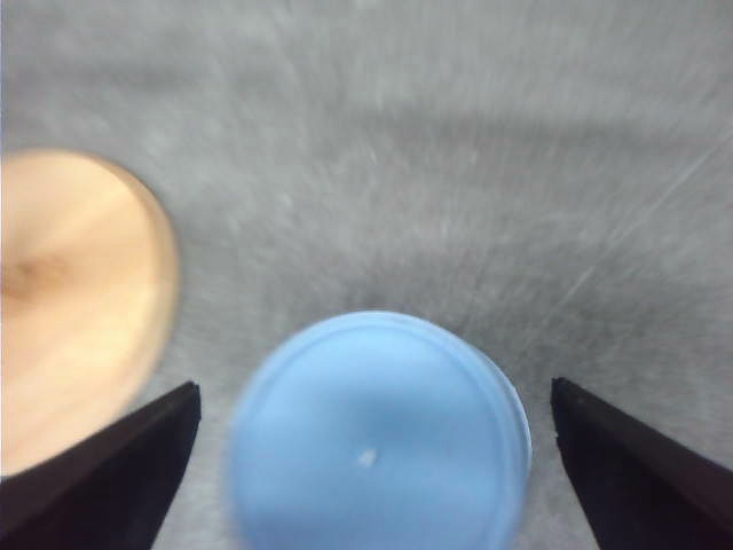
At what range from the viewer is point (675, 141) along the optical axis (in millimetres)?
216

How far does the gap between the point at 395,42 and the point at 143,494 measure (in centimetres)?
22.4

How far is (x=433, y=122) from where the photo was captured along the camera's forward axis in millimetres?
235

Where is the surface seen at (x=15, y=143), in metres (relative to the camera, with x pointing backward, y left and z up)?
(-0.267, 0.186, 0.067)

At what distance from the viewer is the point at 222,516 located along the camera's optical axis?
0.201m

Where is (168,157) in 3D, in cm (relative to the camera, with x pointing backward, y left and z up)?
(-25.1, 10.0, 5.6)

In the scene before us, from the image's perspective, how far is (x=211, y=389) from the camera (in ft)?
0.707

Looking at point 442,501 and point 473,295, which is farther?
point 473,295

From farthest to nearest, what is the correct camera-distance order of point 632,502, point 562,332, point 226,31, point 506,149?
point 226,31 → point 506,149 → point 562,332 → point 632,502

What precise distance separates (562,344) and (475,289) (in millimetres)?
39

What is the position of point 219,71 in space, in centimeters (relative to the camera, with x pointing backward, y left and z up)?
(-26.1, 7.9, 10.1)

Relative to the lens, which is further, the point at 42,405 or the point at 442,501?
the point at 42,405

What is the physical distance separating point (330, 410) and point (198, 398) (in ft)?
0.137

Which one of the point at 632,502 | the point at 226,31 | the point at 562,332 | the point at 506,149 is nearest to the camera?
the point at 632,502

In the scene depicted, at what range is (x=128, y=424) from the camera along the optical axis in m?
0.097

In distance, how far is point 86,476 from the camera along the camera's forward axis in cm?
8.1

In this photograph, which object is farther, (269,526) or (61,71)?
(61,71)

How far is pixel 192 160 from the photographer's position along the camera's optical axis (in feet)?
0.815

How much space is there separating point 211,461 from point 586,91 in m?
0.221

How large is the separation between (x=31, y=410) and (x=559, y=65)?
268 mm

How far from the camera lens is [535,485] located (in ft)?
0.616

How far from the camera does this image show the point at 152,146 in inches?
10.01

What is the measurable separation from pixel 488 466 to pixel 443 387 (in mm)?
16
